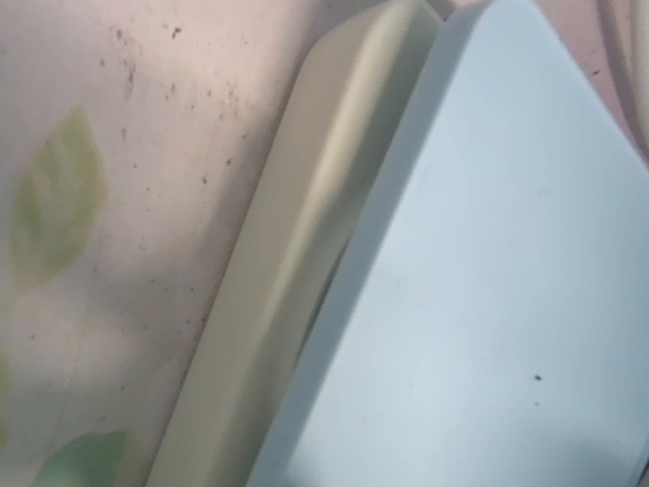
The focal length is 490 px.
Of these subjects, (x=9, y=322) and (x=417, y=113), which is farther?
(x=417, y=113)

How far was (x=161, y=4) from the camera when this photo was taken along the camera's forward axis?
9.2 cm

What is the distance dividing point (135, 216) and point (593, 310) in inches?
4.31

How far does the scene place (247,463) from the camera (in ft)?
0.297

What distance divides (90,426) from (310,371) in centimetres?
4.5

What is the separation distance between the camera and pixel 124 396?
0.091 meters

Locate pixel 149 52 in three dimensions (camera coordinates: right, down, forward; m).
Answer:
(-0.033, -0.034, 0.091)

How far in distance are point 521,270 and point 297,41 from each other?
6.5cm

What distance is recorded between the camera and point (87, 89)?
0.083 m

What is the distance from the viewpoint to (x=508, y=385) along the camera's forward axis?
12.0 centimetres

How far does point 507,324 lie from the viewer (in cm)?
11.8

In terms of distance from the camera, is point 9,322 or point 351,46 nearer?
point 9,322

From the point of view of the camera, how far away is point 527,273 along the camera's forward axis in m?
0.121

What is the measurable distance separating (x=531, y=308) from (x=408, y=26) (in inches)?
2.39

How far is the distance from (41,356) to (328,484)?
57mm

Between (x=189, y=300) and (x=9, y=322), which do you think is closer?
(x=9, y=322)

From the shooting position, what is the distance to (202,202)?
101 mm

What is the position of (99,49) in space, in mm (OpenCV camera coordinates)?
(-40, -33, 84)

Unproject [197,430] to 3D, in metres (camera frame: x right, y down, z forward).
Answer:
(-0.025, 0.035, 0.093)

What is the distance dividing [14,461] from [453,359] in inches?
3.47

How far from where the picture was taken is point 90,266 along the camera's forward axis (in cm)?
8.5
